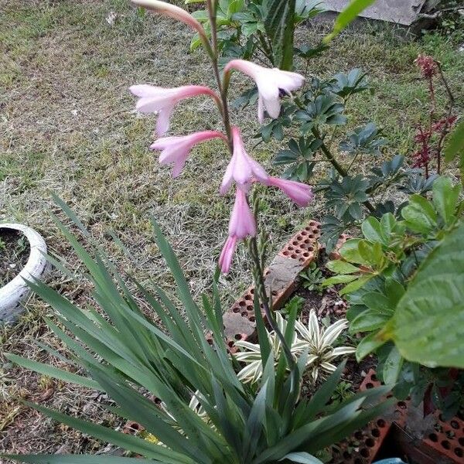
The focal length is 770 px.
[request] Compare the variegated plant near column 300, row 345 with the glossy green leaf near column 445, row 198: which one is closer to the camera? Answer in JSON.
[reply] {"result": "glossy green leaf"}
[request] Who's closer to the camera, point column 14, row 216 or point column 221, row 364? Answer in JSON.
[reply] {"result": "point column 221, row 364"}
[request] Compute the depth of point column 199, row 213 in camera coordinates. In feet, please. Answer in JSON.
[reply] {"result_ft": 8.3}
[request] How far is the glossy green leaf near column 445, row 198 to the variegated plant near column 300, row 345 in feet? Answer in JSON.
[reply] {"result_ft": 2.1}
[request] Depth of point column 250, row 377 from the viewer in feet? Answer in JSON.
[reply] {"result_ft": 5.6}
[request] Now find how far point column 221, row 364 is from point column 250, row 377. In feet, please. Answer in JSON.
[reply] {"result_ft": 0.7}
